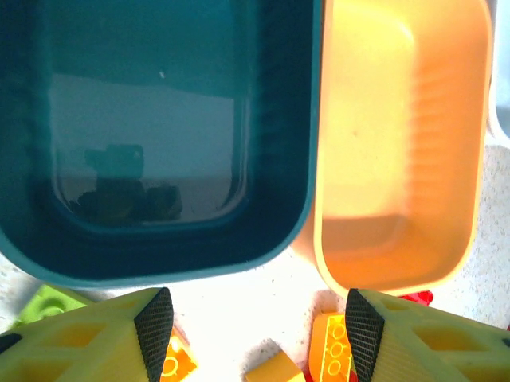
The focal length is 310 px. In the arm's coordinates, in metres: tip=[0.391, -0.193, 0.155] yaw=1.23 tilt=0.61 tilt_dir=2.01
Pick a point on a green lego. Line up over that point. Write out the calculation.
Green lego: pixel (52, 300)
Where the gripper would land: (174, 229)
Gap right in the image ≈ -0.075 m
Gap up in the image ≈ -0.038 m
Image right, in the arm's axes = (cos(yaw), sin(yaw)) = (cos(1.23), sin(1.23)) = (0.334, 0.942)
Image up, in the arm's axes = (-sin(yaw), cos(yaw)) = (-0.942, 0.334)
Move = gap right × image right + gap up × image up = -0.075 × (0.334, 0.942) + (-0.038) × (-0.942, 0.334) = (0.011, -0.083) m
Target = tip + move = (0.391, -0.193) + (0.011, -0.083) = (0.402, -0.276) m
Distance to move = √(0.011² + (-0.083)²) = 0.084 m
Lined up before moving (within 0.02 m)? 0.084 ≥ 0.02, so no
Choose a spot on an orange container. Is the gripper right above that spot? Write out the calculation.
Orange container: pixel (388, 228)
Where the gripper would land: (174, 229)
Gap right in the image ≈ 0.205 m
Gap up in the image ≈ -0.015 m
Image right, in the arm's axes = (cos(yaw), sin(yaw)) = (cos(1.23), sin(1.23)) = (0.334, 0.942)
Image up, in the arm's axes = (-sin(yaw), cos(yaw)) = (-0.942, 0.334)
Move = gap right × image right + gap up × image up = 0.205 × (0.334, 0.942) + (-0.015) × (-0.942, 0.334) = (0.083, 0.188) m
Target = tip + move = (0.391, -0.193) + (0.083, 0.188) = (0.474, -0.005) m
Distance to move = √(0.083² + 0.188²) = 0.206 m
Lined up (within 0.02 m)? 0.206 ≥ 0.02, so no
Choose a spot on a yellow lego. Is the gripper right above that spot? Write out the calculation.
Yellow lego: pixel (330, 357)
Where the gripper would land: (174, 229)
Gap right in the image ≈ 0.127 m
Gap up in the image ≈ -0.119 m
Image right, in the arm's axes = (cos(yaw), sin(yaw)) = (cos(1.23), sin(1.23)) = (0.334, 0.942)
Image up, in the arm's axes = (-sin(yaw), cos(yaw)) = (-0.942, 0.334)
Move = gap right × image right + gap up × image up = 0.127 × (0.334, 0.942) + (-0.119) × (-0.942, 0.334) = (0.155, 0.080) m
Target = tip + move = (0.391, -0.193) + (0.155, 0.080) = (0.546, -0.113) m
Distance to move = √(0.155² + 0.080²) = 0.174 m
Lined up (within 0.02 m)? 0.174 ≥ 0.02, so no
